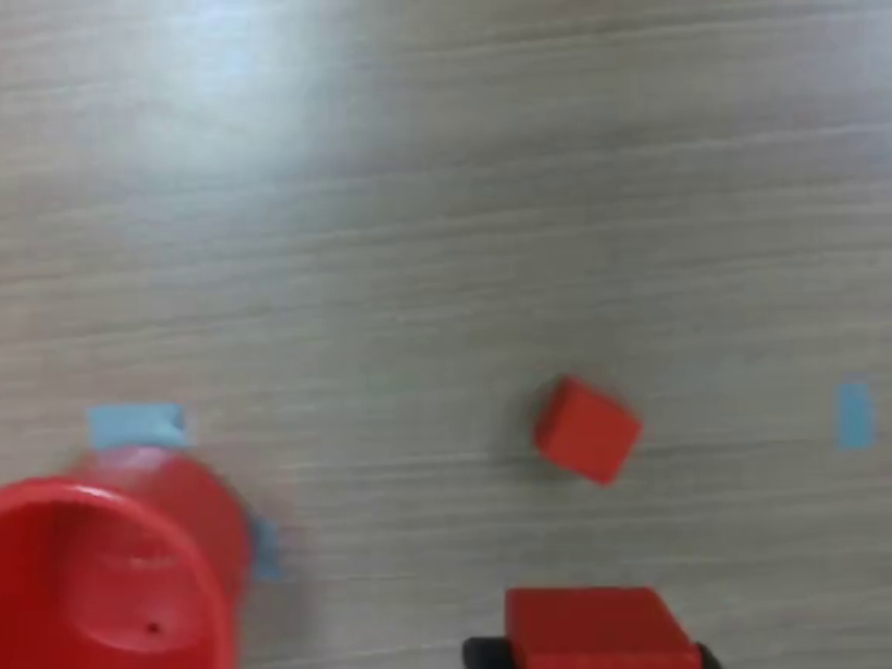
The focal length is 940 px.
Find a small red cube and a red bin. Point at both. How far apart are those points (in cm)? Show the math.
Small red cube: at (587, 432), depth ≈ 31.1 cm
Red bin: at (78, 596), depth ≈ 35.1 cm
Difference in the image plane ≈ 19.1 cm
Depth difference = 35.1 - 31.1 = 4.0 cm
Total distance = √(difference in the image plane² + depth difference²) = √(19.1² + 4.0²) = 19.5 cm
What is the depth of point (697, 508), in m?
0.34
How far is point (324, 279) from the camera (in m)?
0.33
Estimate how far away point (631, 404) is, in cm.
33.6
